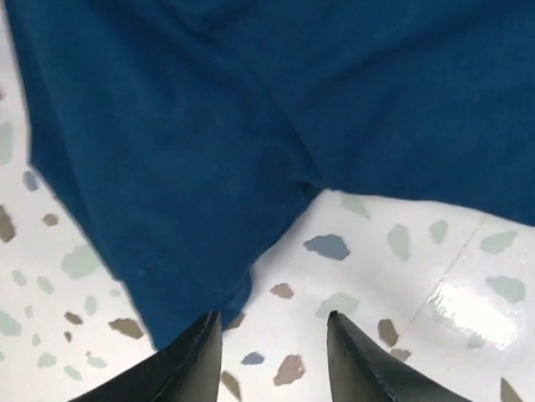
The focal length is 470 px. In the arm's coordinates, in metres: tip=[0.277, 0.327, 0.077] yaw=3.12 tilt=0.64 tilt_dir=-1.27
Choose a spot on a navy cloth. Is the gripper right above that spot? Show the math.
Navy cloth: pixel (197, 102)
Where the gripper would land: (307, 270)
Gap right in the picture ≈ -0.041 m
Gap up in the picture ≈ 0.070 m
Picture right, in the arm's axes = (cos(yaw), sin(yaw)) = (cos(3.12), sin(3.12)) = (-1.000, 0.022)
Picture up, in the arm's axes = (-sin(yaw), cos(yaw)) = (-0.022, -1.000)
Move = gap right × picture right + gap up × picture up = -0.041 × (-1.000, 0.022) + 0.070 × (-0.022, -1.000) = (0.039, -0.071) m
Target = tip + move = (0.277, 0.327) + (0.039, -0.071) = (0.316, 0.256) m
Distance to move = √(0.039² + (-0.071)²) = 0.081 m
Lined up (within 0.02 m)? 0.081 ≥ 0.02, so no
